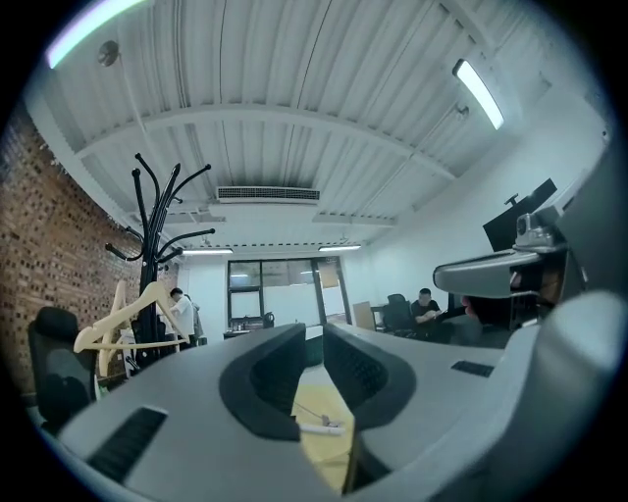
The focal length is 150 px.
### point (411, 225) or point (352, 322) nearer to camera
point (411, 225)

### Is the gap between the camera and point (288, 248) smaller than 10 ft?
no

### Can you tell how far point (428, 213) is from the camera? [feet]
13.2 ft

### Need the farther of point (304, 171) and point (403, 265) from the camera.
point (403, 265)

